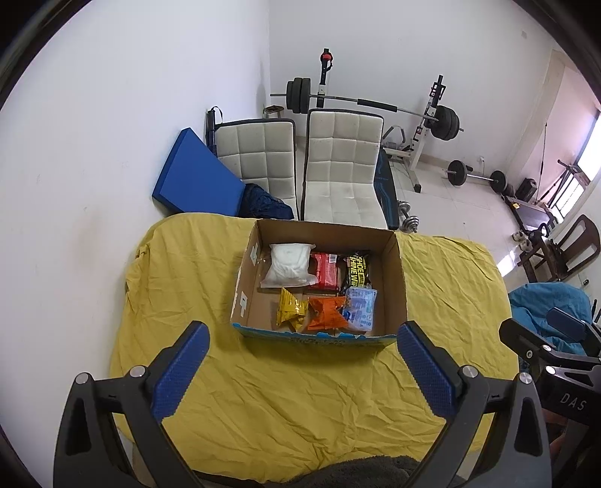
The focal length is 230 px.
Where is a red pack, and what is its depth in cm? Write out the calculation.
Position in the image: (326, 273)
Edges: (323, 253), (324, 289)
Span in the image = sqrt((324 - 323)^2 + (289 - 253)^2) = 36 px
Real span ≈ 8.7 cm
Distance from the camera = focal length * real span / span in the image = 230 * 8.7 / 36 = 55.6 cm
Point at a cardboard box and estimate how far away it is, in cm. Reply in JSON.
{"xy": [255, 304], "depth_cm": 51.1}
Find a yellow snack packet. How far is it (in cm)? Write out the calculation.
Position in the image: (291, 311)
Edges: (278, 306), (305, 314)
Span in the image = sqrt((305 - 278)^2 + (314 - 306)^2) = 28 px
Real span ≈ 5.8 cm
Distance from the camera = focal length * real span / span in the image = 230 * 5.8 / 28 = 47.6 cm
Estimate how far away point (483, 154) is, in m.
1.88
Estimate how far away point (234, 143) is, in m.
0.91
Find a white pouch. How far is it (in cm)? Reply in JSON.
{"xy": [289, 268], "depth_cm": 49.9}
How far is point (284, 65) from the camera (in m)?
1.52
